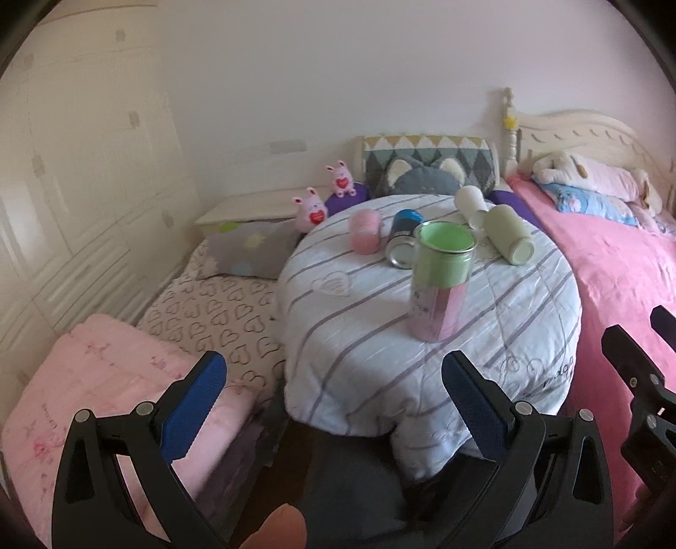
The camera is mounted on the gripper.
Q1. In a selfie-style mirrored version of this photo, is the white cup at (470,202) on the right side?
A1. no

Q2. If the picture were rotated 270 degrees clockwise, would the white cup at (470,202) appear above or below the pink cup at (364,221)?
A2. above

